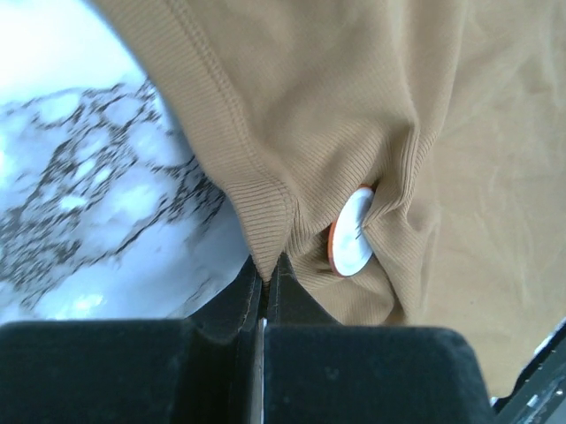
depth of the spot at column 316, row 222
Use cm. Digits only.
14.9
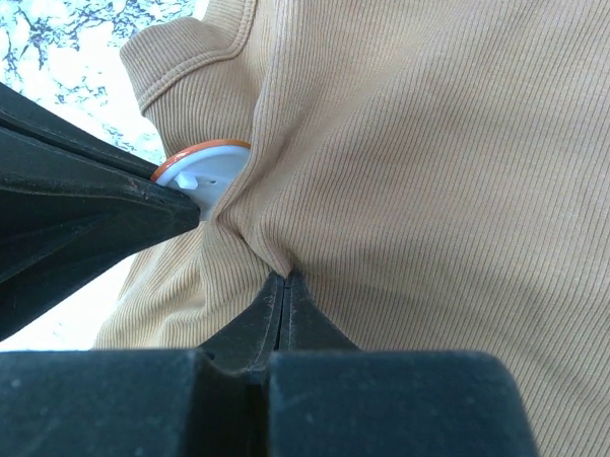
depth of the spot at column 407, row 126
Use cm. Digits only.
12.4
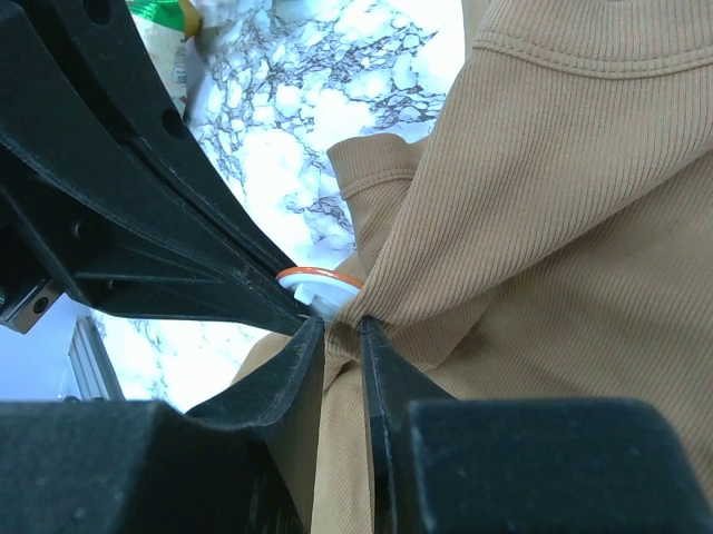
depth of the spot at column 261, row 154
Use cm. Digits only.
34.7
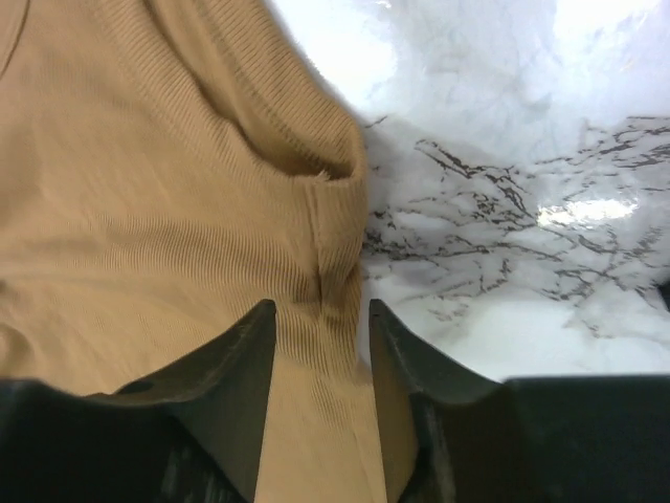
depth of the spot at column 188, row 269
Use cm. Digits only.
17.7
